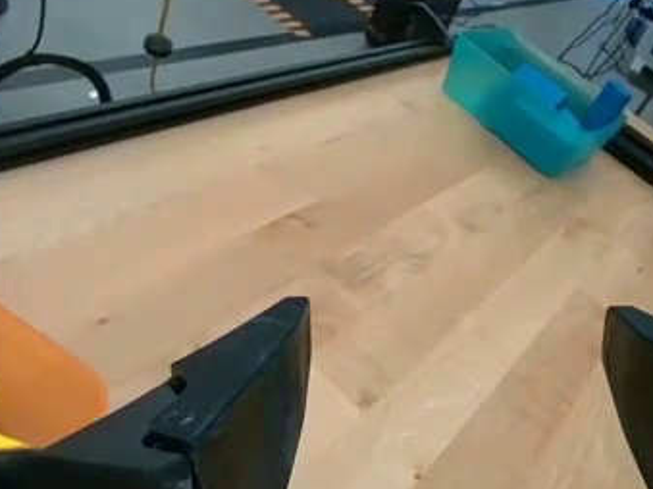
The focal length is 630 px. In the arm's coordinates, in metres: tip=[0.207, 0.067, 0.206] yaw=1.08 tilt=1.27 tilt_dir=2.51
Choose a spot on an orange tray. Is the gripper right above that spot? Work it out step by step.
Orange tray: pixel (0, 341)
Spot straight below the gripper: below the image
Offset right in the image ≈ -0.119 m
Offset up in the image ≈ 0.101 m
Image right, in the arm's axes = (cos(yaw), sin(yaw)) = (cos(1.08), sin(1.08)) = (0.471, 0.882)
Image up, in the arm's axes = (-sin(yaw), cos(yaw)) = (-0.882, 0.471)
Move = offset right × image right + offset up × image up = -0.119 × (0.471, 0.882) + 0.101 × (-0.882, 0.471) = (-0.145, -0.057) m
Target = tip + move = (0.207, 0.067) + (-0.145, -0.057) = (0.062, 0.010) m
Distance to move = √((-0.145)² + (-0.057)²) = 0.156 m
Lined up (within 0.02 m)? 0.156 ≥ 0.02, so no
